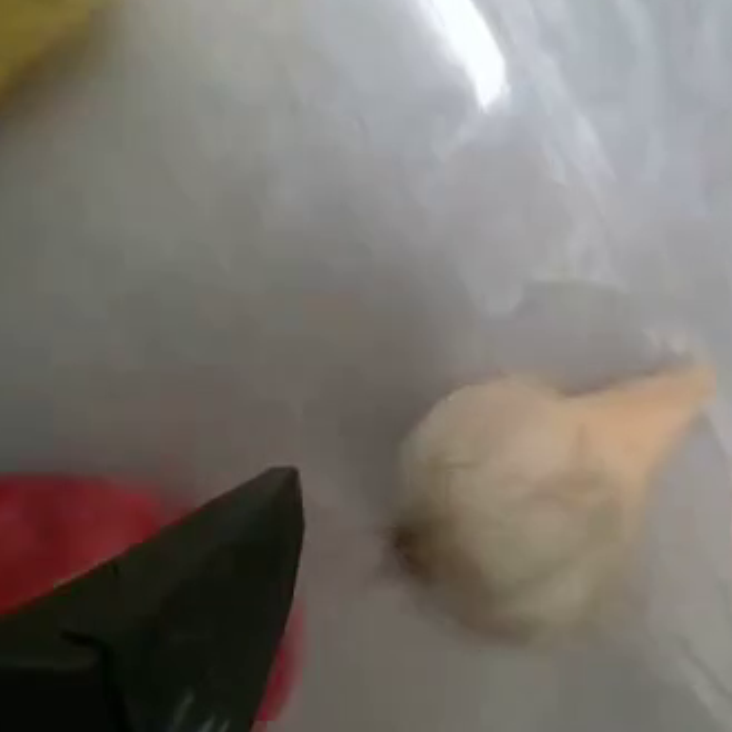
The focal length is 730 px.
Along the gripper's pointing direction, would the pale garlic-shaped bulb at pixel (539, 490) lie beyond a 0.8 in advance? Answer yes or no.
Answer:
Yes.
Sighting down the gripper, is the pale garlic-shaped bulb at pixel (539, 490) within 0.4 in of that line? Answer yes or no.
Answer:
No.
